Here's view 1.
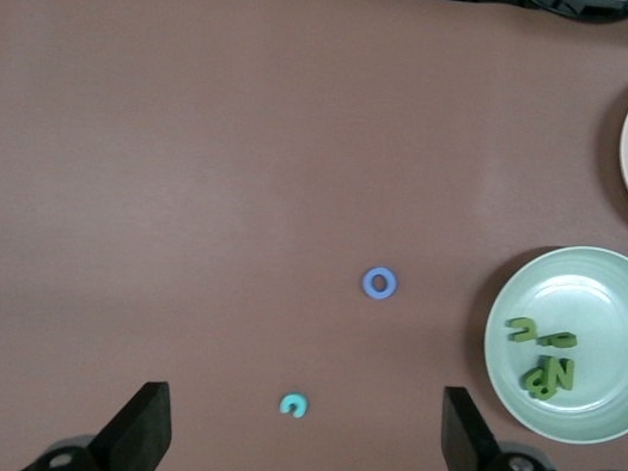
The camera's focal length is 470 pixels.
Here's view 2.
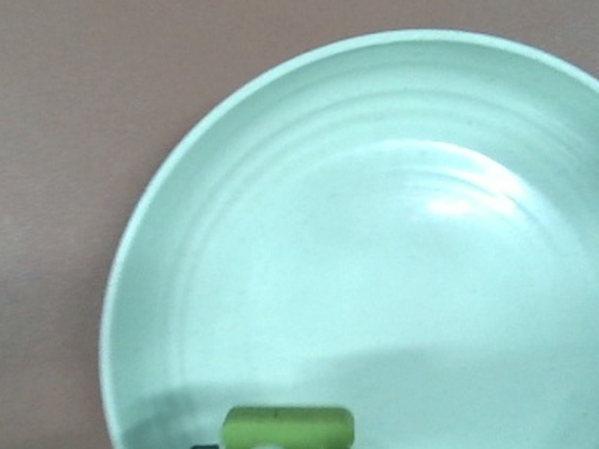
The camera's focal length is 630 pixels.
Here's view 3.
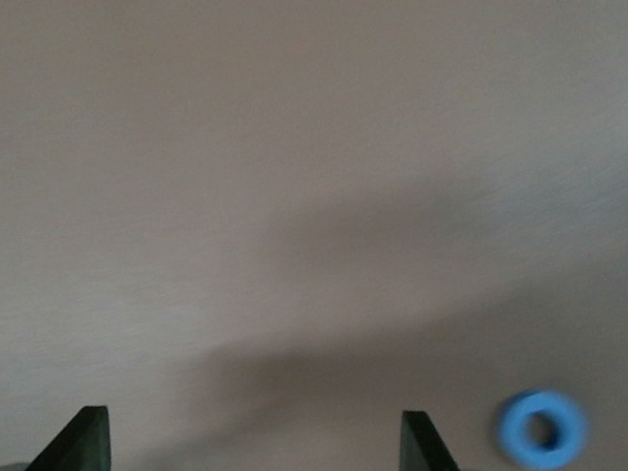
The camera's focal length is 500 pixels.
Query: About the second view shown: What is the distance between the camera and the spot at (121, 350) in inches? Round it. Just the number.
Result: 7
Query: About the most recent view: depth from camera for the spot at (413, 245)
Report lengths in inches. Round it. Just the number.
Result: 9
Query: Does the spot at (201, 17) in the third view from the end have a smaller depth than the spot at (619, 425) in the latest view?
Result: no
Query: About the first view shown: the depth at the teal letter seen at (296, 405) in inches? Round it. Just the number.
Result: 19
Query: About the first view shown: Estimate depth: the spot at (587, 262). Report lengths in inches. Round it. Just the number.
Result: 18
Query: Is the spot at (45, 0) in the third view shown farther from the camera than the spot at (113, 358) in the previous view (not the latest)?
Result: yes
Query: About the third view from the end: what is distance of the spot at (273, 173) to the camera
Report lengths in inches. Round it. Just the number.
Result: 19
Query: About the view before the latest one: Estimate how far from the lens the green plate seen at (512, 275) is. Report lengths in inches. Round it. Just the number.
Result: 8
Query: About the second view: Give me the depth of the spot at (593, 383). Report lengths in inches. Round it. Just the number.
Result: 8
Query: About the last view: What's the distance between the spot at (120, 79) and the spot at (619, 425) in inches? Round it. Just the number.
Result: 11
